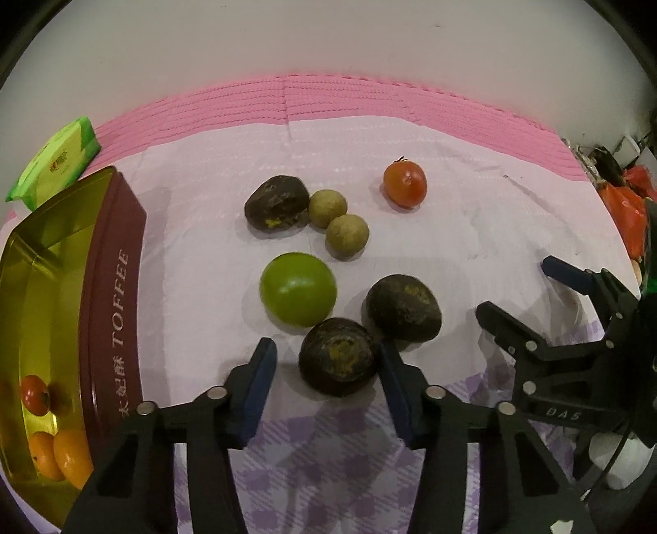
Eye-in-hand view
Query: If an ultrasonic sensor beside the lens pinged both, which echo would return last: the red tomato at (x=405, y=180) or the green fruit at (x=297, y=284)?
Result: the red tomato
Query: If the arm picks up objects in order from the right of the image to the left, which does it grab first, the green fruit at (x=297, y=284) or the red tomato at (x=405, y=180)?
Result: the red tomato
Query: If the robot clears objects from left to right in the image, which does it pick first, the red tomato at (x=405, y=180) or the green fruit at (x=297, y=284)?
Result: the green fruit
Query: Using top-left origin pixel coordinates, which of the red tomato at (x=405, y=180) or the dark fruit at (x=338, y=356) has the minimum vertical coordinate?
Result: the red tomato
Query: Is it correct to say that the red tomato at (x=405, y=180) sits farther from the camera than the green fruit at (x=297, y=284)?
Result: yes
